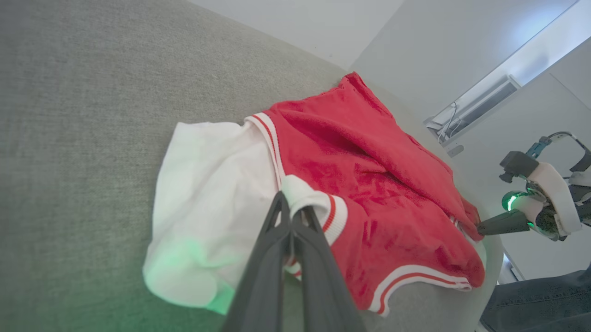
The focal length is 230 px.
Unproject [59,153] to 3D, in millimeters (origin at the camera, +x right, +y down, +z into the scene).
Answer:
(-108, -3, 100)

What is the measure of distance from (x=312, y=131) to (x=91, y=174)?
0.150m

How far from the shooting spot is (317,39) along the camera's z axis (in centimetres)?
54.5

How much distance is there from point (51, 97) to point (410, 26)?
2.774 ft

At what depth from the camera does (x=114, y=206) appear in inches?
3.99

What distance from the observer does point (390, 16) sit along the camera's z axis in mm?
585

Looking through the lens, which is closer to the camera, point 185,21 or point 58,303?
point 58,303

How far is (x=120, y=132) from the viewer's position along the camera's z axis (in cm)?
12.0

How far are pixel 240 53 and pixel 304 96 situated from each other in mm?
81

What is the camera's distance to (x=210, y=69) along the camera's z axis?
7.58 inches

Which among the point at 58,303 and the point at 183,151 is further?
the point at 183,151

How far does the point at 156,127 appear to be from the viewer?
13.3 centimetres

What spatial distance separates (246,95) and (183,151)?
0.091m

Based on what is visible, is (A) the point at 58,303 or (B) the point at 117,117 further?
(B) the point at 117,117

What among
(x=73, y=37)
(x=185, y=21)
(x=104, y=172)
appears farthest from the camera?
(x=185, y=21)

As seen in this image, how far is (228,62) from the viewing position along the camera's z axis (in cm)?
21.4

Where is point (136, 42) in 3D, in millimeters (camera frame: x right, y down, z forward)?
(-118, -89, 166)

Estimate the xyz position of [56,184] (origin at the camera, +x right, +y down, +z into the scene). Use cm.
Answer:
(-10.3, 1.1, 9.3)

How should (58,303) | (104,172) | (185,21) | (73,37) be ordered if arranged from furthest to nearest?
(185,21) > (73,37) > (104,172) > (58,303)

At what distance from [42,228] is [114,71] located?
0.101 m

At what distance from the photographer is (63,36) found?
13.6 centimetres

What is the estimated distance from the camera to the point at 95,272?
0.288 ft

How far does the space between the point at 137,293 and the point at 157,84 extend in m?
0.126
